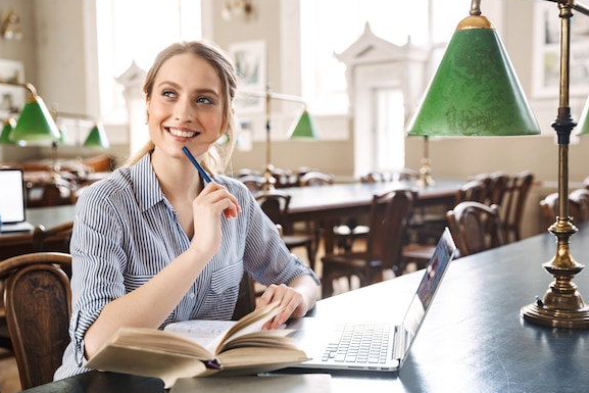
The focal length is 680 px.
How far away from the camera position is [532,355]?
1279 millimetres

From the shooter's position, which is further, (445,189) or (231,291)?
(445,189)

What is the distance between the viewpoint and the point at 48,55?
45.2 feet

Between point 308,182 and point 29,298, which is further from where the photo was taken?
point 308,182

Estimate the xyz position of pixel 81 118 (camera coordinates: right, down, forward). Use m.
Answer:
(-4.04, -1.47, 12.98)

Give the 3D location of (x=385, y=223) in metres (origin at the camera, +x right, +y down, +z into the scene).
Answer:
(0.53, 0.15, 3.95)

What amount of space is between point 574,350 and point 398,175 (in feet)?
21.2

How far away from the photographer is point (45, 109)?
4.64 meters

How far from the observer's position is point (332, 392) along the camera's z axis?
3.48 feet

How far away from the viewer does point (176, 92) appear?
1.58 meters

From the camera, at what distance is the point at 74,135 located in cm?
1336

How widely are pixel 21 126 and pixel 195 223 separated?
364 centimetres

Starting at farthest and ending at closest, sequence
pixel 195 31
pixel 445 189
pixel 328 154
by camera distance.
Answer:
1. pixel 195 31
2. pixel 328 154
3. pixel 445 189

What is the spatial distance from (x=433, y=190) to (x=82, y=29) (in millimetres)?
9543

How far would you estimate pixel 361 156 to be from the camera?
9.26 m

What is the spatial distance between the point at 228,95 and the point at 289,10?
8586mm

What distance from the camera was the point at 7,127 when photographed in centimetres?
787

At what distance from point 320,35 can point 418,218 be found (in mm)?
4478

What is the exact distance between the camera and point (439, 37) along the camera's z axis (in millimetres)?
8512

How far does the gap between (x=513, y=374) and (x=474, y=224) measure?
1631 mm

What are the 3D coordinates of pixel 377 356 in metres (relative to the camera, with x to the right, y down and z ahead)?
(0.15, 0.29, 1.24)

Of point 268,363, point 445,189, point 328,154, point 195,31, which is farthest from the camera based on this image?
point 195,31

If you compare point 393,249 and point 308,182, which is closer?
point 393,249
